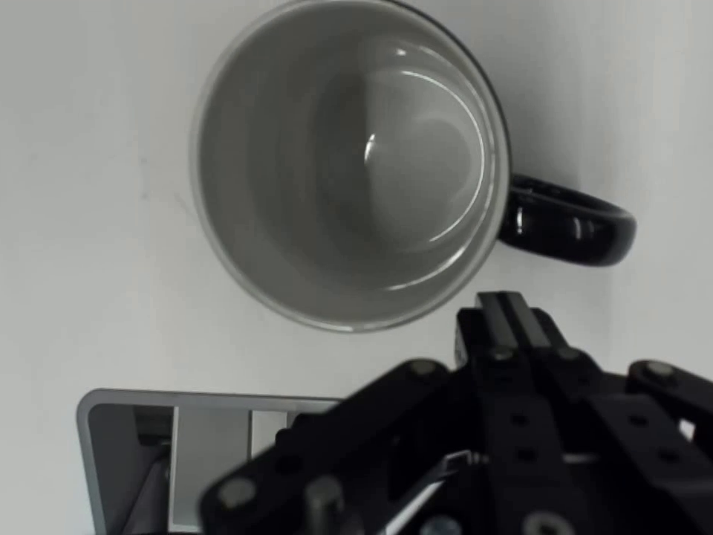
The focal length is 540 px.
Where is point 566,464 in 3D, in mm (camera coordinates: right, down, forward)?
(34, 32, 85)

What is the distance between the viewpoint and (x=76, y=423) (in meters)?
0.300

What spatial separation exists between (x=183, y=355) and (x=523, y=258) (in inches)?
6.64

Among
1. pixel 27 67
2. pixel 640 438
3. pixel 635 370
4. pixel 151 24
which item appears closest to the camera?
pixel 640 438

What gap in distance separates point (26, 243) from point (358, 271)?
17.5cm

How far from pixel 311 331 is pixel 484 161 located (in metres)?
0.109

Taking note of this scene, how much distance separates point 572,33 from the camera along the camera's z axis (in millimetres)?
198

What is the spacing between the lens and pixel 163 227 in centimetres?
26.1

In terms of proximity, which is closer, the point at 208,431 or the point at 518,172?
the point at 518,172

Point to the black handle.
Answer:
(567, 229)

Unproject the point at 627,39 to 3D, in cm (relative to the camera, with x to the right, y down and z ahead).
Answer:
(10.0, -8.4, 19.4)

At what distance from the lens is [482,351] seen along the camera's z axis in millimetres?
133

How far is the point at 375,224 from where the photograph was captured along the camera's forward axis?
232mm

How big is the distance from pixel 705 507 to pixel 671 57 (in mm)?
175

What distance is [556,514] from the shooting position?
0.235ft

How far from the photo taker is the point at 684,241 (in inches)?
8.07

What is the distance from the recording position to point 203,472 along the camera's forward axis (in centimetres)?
32.4

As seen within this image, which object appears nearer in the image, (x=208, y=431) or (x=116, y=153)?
(x=116, y=153)
